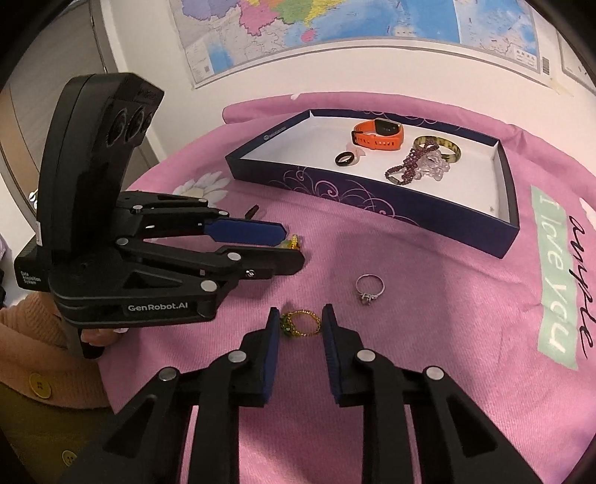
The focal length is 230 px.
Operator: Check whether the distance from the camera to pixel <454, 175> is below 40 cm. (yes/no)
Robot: Yes
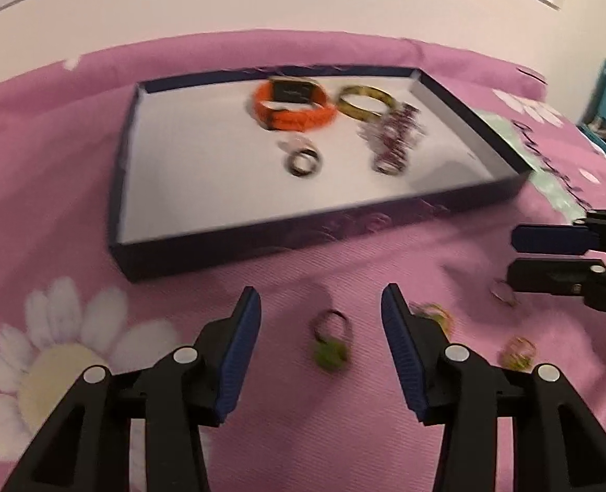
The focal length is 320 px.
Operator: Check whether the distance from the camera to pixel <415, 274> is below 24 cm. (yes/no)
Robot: Yes
